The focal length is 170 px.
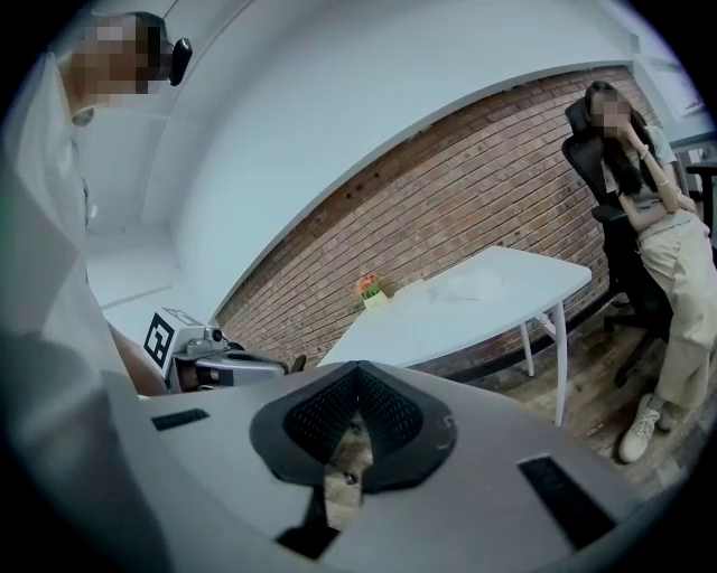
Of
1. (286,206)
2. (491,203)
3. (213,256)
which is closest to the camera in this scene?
(491,203)

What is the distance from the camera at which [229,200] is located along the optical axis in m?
1.048

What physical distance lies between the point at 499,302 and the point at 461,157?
2.554 feet

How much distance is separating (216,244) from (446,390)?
1.792 metres

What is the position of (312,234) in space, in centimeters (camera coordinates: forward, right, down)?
(104.3, -30.7, -32.3)

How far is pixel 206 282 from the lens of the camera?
145.2cm

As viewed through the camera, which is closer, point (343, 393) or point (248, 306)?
point (343, 393)

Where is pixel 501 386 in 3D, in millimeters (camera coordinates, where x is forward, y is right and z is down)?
(716, 806, 583)

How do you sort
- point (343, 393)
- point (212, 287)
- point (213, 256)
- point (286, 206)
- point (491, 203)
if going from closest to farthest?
point (343, 393) → point (491, 203) → point (286, 206) → point (213, 256) → point (212, 287)

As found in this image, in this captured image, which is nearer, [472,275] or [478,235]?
[472,275]

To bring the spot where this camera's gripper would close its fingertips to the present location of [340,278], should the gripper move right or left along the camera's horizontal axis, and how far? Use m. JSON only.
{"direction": "left", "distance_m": 0.117}

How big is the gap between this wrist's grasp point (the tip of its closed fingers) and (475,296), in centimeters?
40.1

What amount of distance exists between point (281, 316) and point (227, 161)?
134.8cm

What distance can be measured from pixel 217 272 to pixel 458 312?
72.30 inches

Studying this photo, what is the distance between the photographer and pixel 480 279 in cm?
37.6

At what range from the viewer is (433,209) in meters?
0.774

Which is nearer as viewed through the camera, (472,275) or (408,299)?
(472,275)

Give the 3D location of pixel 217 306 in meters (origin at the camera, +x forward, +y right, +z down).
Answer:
(1.478, -1.494, 0.225)

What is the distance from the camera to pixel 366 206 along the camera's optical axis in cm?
88.2

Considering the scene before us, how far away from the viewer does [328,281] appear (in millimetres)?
1085

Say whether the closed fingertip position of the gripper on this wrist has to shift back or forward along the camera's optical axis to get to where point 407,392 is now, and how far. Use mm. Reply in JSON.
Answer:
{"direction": "back", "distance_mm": 41}

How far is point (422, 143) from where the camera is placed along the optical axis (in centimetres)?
69.6

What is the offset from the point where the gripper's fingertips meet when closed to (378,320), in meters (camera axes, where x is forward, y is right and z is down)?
(0.598, 0.083, 0.099)

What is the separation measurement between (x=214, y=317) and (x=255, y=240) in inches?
57.21

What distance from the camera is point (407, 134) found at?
2.125ft

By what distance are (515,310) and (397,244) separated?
2.243 ft

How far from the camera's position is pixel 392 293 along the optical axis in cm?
95.5
